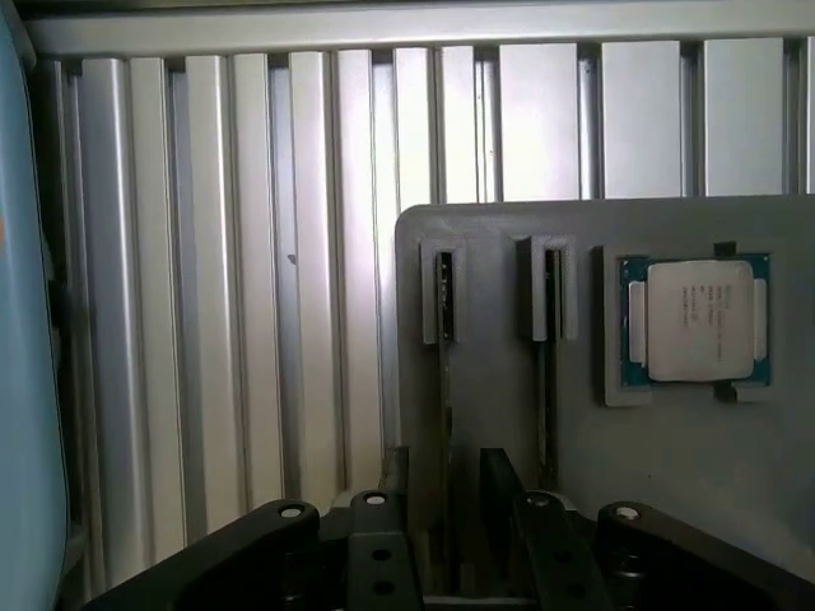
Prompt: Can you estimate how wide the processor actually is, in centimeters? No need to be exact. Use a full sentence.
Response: To grasp the processor, the gripper must open about 5 cm.

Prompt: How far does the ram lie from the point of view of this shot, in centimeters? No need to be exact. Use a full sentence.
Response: Seen from the camera, the ram lies at a depth of 17 cm.

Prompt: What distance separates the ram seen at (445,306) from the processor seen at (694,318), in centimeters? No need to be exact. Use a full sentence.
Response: Measured point to point, the ram and the processor are 9 cm apart.

